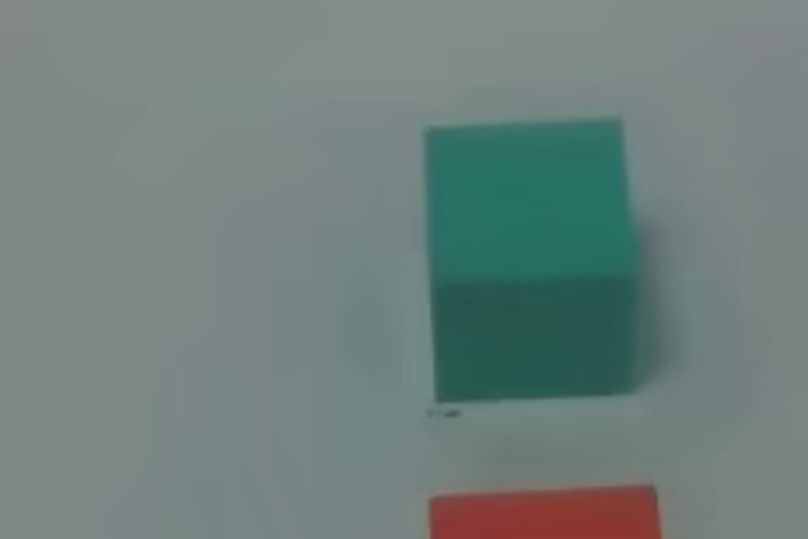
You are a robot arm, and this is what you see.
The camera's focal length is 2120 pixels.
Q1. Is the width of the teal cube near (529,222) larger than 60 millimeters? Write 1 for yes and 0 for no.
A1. 0

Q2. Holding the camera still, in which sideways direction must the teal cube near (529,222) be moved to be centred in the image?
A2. Left.

